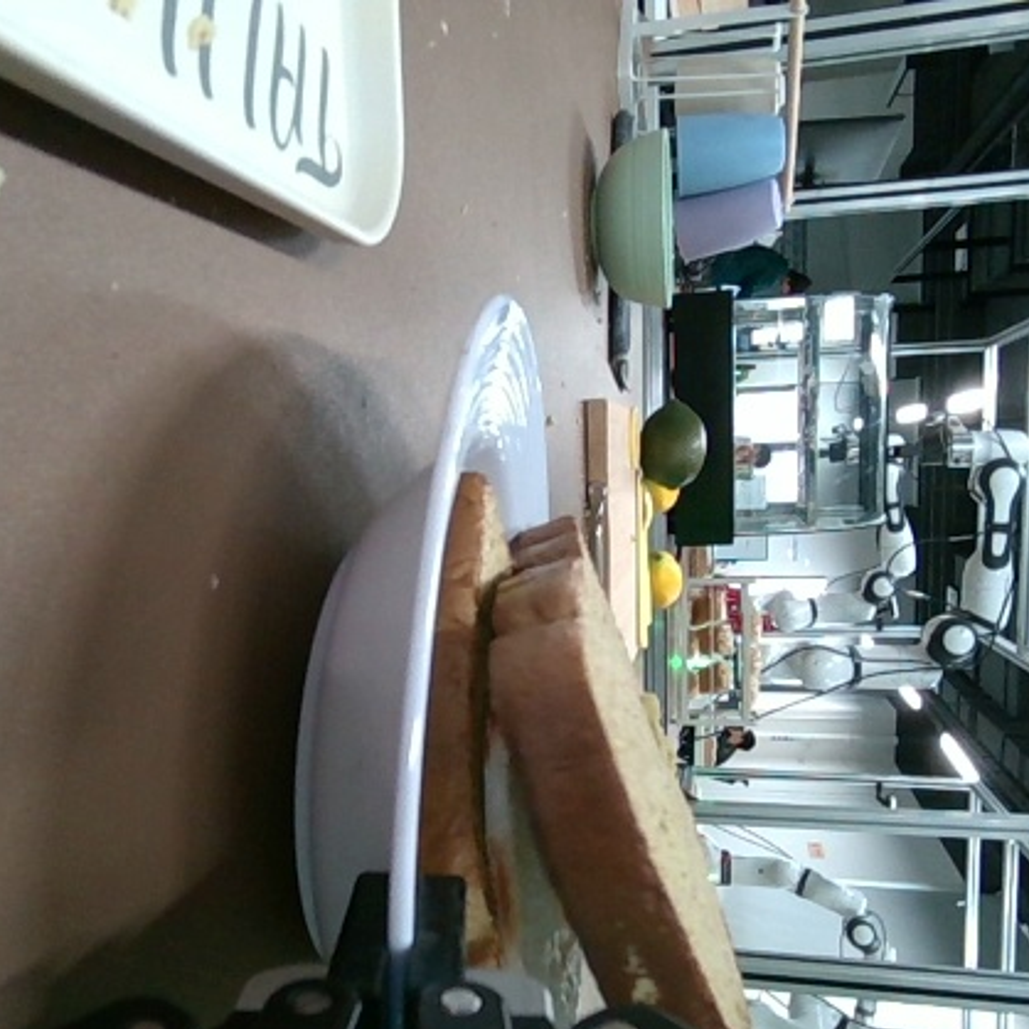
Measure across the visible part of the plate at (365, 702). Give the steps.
Real span ~ 14.5 cm
Opposite edges: (314, 942), (516, 306)
Apparent span = sqrt((516 - 314)**2 + (942 - 306)**2) = 667 px
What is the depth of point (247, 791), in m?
0.189
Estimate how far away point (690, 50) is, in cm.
104.3
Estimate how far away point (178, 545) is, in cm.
16.5
